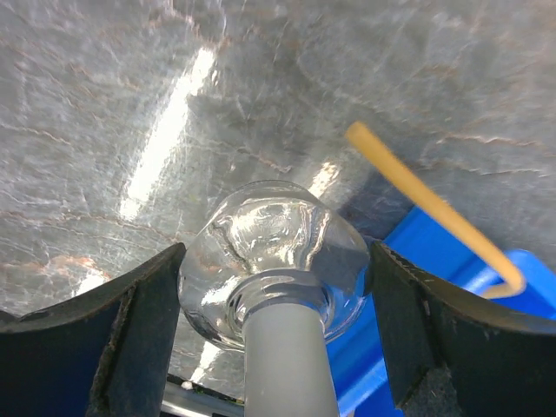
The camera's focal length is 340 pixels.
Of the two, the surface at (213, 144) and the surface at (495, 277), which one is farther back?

the surface at (213, 144)

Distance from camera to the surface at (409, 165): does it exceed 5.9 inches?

yes

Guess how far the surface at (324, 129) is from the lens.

8.2 inches

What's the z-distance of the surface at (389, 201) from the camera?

9.1 inches

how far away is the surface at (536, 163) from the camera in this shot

9.2 inches

